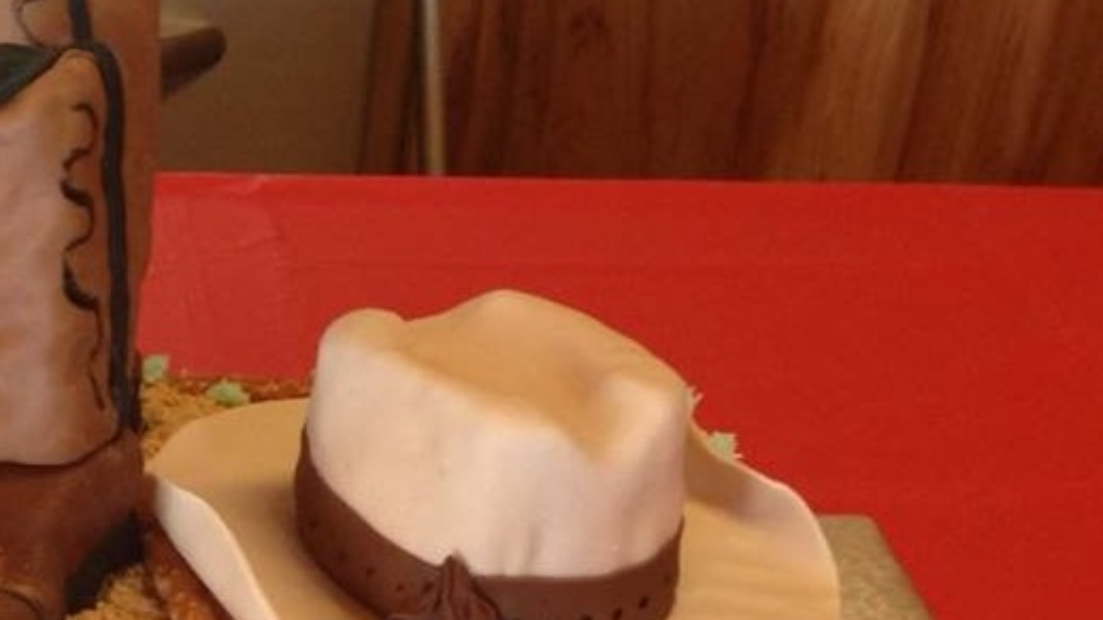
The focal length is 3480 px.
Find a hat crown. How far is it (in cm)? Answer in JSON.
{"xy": [503, 437], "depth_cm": 88.8}
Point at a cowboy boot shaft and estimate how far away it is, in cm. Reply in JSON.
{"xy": [24, 254], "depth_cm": 88.9}
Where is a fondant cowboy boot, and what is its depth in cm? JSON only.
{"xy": [7, 395], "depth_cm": 91.6}
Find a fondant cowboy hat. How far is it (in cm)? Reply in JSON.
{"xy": [505, 542], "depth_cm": 89.9}
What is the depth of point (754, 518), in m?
0.993
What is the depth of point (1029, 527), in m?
1.180
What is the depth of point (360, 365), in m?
0.911
